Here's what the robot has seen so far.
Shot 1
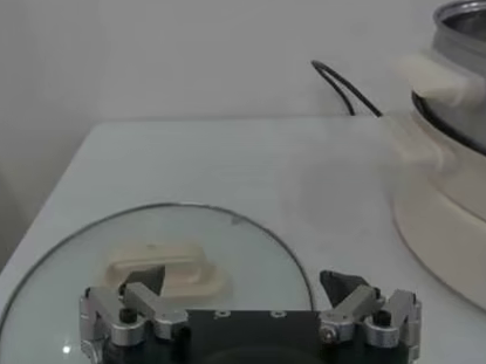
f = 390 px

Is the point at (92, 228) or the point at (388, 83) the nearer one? point at (92, 228)
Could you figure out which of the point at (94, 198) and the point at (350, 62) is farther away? point at (350, 62)
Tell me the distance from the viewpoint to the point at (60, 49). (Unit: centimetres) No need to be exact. 59
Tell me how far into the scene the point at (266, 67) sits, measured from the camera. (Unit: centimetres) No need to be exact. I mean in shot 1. 63
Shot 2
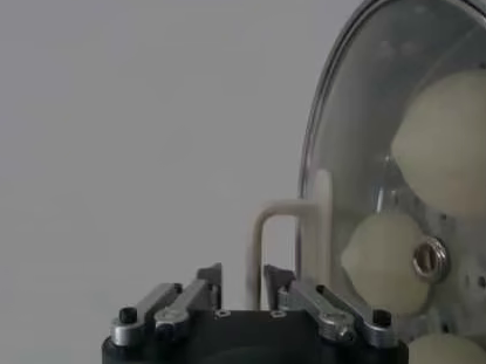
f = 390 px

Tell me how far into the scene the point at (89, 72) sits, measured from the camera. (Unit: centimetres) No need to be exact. 49
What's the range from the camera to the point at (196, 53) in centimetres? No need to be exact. 51
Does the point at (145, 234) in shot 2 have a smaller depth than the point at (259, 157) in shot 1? yes
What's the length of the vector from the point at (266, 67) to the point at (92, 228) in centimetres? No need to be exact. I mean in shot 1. 37
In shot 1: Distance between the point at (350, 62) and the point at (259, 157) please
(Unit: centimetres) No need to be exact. 23
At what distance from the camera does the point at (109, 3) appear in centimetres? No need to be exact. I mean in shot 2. 50
